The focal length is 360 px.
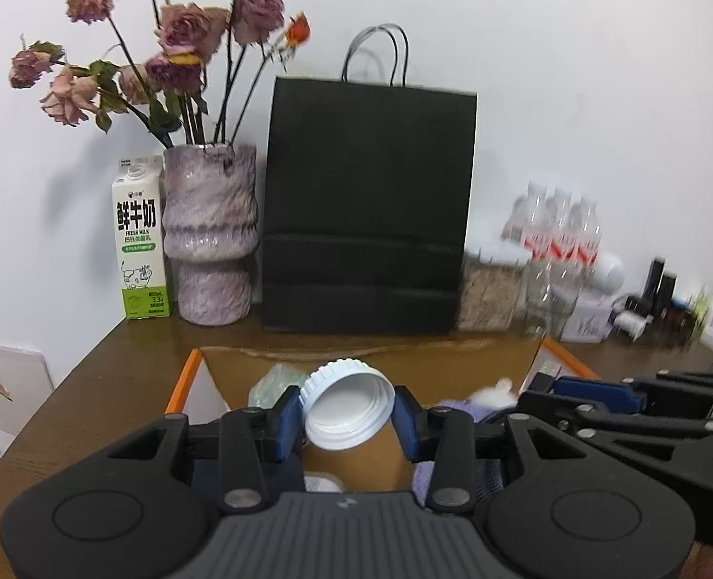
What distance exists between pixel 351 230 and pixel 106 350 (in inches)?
13.68

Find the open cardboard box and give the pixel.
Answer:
[375, 363]

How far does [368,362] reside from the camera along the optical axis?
29.3 cm

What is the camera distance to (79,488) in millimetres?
46

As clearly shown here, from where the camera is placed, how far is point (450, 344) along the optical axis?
306 mm

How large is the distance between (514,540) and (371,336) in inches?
16.72

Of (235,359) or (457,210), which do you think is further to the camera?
(457,210)

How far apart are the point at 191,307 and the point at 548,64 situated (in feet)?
2.28

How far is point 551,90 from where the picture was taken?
478 mm

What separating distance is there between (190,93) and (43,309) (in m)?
0.58

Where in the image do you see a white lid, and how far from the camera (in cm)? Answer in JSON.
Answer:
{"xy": [348, 407], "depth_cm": 14.6}

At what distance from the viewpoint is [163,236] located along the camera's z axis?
1.423ft

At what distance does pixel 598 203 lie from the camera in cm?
55.0

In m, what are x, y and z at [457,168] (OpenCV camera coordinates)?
(0.123, -0.148, 0.404)

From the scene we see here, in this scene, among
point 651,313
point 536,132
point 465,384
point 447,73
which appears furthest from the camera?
point 651,313

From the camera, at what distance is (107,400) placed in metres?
0.28

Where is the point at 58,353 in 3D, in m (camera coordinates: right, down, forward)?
(-0.650, 0.130, 0.565)

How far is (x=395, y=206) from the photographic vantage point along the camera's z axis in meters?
0.42

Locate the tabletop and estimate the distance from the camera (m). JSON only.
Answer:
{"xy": [112, 369], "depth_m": 0.330}

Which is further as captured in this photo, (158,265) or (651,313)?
(651,313)
